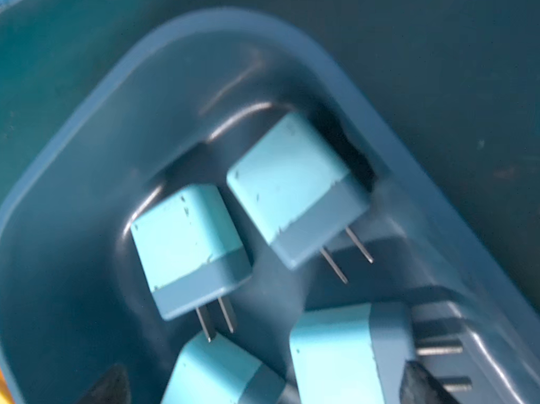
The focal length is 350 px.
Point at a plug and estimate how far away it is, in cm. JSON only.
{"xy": [301, 195], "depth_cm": 13.1}
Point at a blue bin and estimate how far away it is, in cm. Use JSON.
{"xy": [44, 291], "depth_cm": 15.6}
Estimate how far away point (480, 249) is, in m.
0.08
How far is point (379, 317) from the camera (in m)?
0.13
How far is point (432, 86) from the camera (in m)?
0.14
